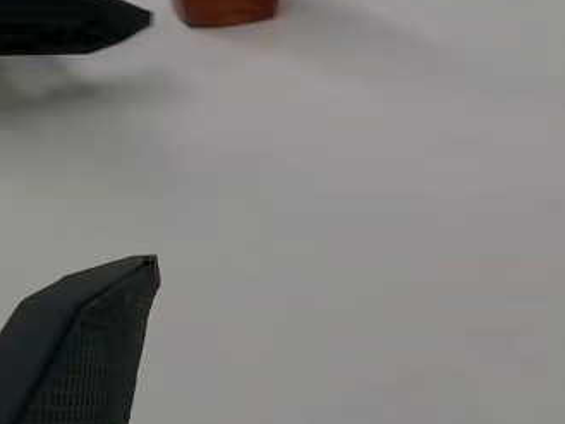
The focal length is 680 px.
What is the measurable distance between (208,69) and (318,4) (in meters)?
0.096

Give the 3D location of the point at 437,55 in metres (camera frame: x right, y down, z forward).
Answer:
(0.077, -0.079, 0.338)

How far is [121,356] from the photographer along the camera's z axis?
87 mm

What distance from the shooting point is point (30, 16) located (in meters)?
0.270

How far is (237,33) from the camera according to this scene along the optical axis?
0.352 metres

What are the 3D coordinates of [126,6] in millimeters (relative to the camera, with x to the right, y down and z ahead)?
(-67, -88, 293)

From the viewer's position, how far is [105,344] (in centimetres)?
8.1

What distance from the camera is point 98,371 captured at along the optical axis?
78 millimetres

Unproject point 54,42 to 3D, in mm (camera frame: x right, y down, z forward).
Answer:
(-94, -70, 285)

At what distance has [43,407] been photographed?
0.214 ft

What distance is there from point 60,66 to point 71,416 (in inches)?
10.75

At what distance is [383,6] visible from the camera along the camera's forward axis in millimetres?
382

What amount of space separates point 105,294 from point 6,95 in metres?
0.241

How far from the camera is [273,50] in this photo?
0.340 metres

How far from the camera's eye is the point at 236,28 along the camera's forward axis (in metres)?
0.357
